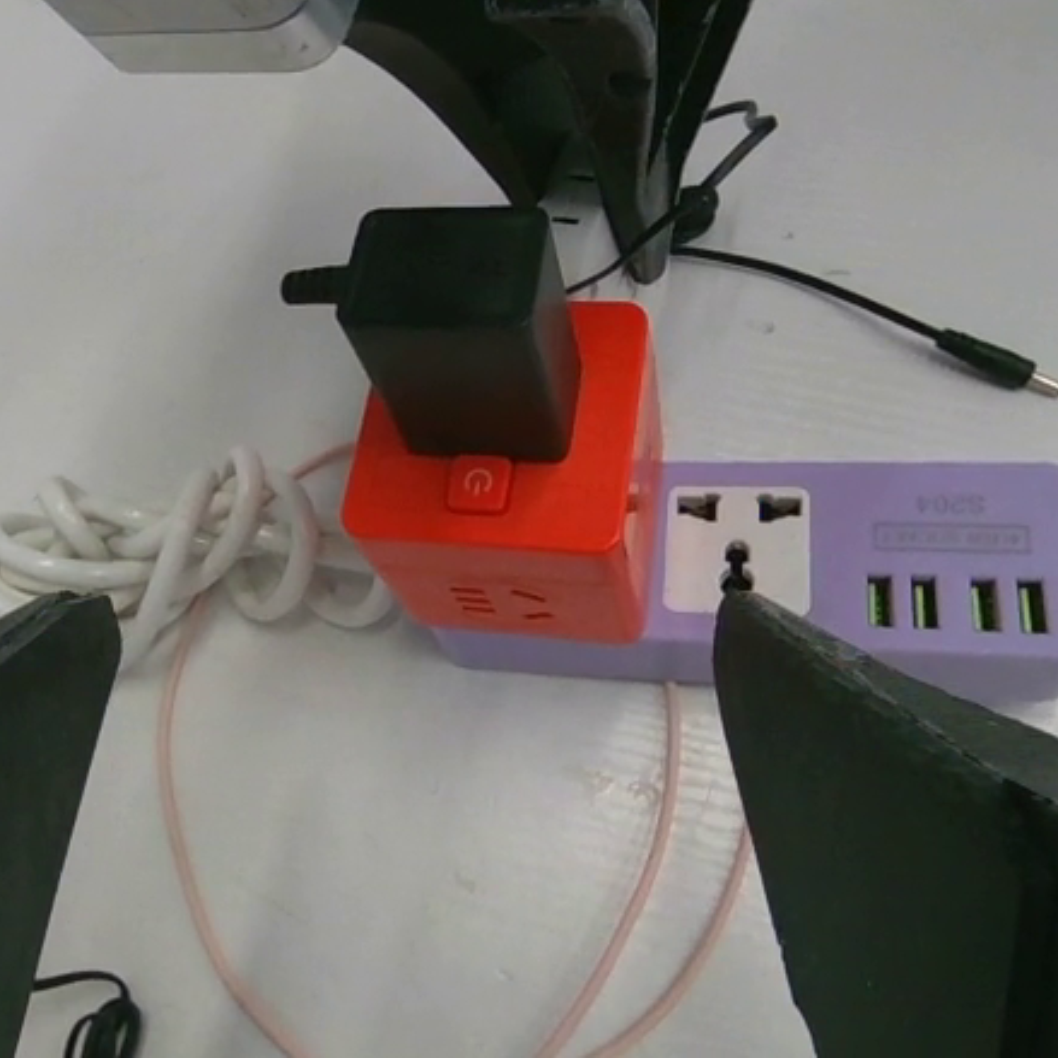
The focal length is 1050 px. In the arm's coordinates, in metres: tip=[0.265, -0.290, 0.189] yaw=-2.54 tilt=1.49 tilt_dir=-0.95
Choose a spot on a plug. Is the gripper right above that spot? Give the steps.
Plug: at (459, 348)
Where the gripper would land: (553, 862)
Gap right in the image ≈ 0.008 m, ignoring height (the point only appears left of the landing spot because of the viewpoint)
Gap up in the image ≈ 0.052 m
Image right, in the arm's axes = (cos(yaw), sin(yaw)) = (cos(-2.54), sin(-2.54)) = (-0.824, -0.566)
Image up, in the arm's axes = (-sin(yaw), cos(yaw)) = (0.566, -0.824)
Move = gap right × image right + gap up × image up = 0.008 × (-0.824, -0.566) + 0.052 × (0.566, -0.824) = (0.023, -0.047) m
Goal = tip + move = (0.265, -0.290) + (0.023, -0.047) = (0.288, -0.337) m
Length of the move = √(0.023² + (-0.047)²) = 0.052 m
Lined up (within 0.02 m)? 0.052 ≥ 0.02, so no
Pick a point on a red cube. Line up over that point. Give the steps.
Red cube: at (502, 483)
Where the gripper would land: (553, 862)
Gap right in the image ≈ 0.008 m, ignoring height (the point only appears left of the landing spot because of the viewpoint)
Gap up in the image ≈ 0.048 m
Image right, in the arm's axes = (cos(yaw), sin(yaw)) = (cos(-2.54), sin(-2.54)) = (-0.824, -0.566)
Image up, in the arm's axes = (-sin(yaw), cos(yaw)) = (0.566, -0.824)
Move = gap right × image right + gap up × image up = 0.008 × (-0.824, -0.566) + 0.048 × (0.566, -0.824) = (0.021, -0.044) m
Goal = tip + move = (0.265, -0.290) + (0.021, -0.044) = (0.286, -0.334) m
Length of the move = √(0.021² + (-0.044)²) = 0.049 m
Lined up already (within 0.02 m)? 0.049 ≥ 0.02, so no
